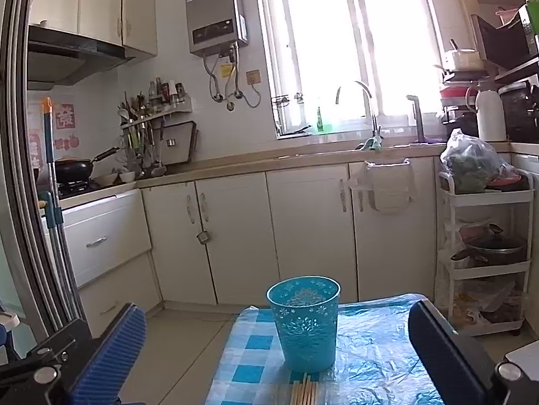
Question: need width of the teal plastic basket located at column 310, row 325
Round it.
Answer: 11 cm.

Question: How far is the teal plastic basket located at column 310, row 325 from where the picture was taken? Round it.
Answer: 54 cm.

